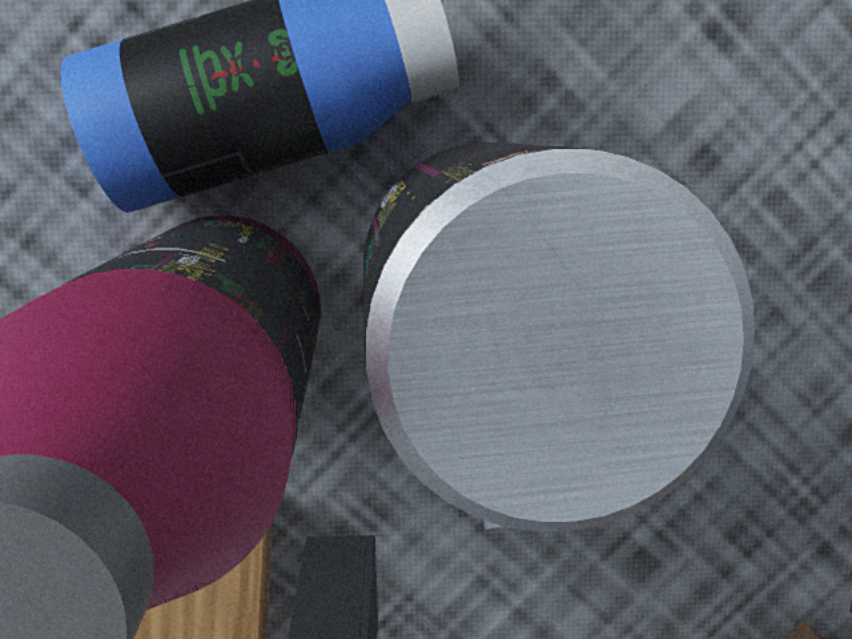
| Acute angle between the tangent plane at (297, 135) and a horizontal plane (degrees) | 44 degrees |
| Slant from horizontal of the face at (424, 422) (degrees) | 0 degrees |
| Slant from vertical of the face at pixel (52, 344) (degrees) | 24 degrees |
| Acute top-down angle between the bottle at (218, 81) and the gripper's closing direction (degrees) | 16 degrees |
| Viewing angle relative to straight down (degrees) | 13 degrees |
